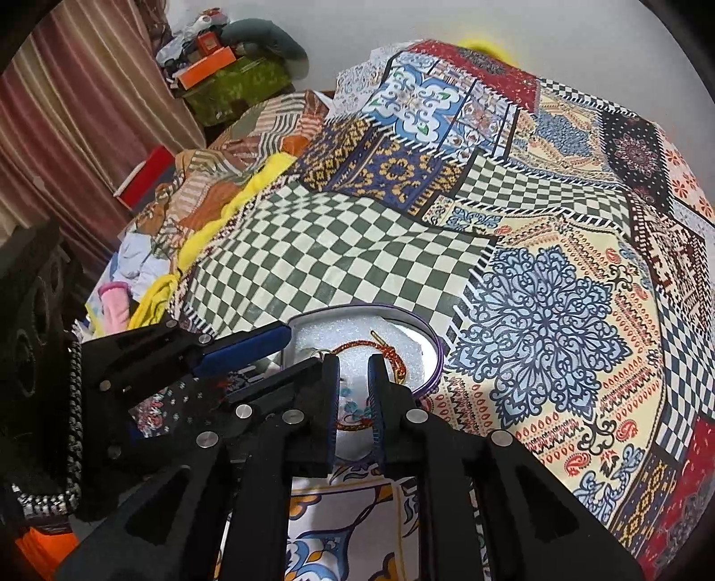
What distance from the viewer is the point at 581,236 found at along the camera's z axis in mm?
171

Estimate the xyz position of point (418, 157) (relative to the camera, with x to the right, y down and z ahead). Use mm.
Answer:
(87, -170, 302)

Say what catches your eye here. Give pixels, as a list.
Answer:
- red braided bracelet (388, 350)

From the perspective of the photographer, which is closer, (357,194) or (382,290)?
(382,290)

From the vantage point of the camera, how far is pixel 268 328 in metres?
0.14

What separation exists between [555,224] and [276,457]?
0.26m

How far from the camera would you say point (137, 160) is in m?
1.11

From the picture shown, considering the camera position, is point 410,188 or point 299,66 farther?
point 299,66

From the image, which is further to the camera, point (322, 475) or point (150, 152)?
point (150, 152)

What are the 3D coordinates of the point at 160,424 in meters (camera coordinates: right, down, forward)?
(-0.179, 0.123, 0.197)

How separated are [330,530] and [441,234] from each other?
24.1cm

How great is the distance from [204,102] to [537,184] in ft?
5.08

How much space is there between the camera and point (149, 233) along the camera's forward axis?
593mm

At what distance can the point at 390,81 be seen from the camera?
0.30m

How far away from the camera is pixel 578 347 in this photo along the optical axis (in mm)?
132

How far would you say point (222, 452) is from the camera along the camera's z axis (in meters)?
0.06

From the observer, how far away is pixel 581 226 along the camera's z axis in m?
0.18

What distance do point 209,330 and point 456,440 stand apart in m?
0.24
